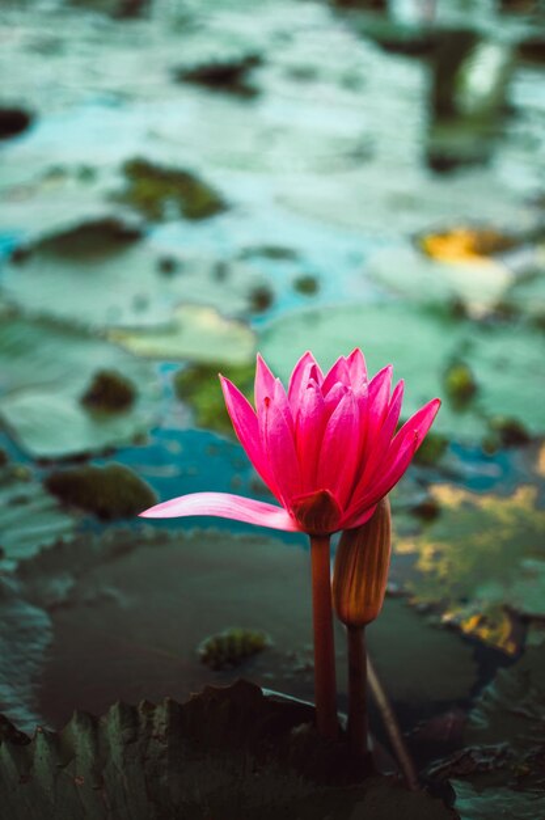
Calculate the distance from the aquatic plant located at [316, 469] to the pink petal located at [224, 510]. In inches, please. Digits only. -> 1.9
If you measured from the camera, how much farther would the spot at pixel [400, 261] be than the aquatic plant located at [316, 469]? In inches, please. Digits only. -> 30.9
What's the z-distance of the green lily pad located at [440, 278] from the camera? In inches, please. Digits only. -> 53.8
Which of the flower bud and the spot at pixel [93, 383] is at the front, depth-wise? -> flower bud
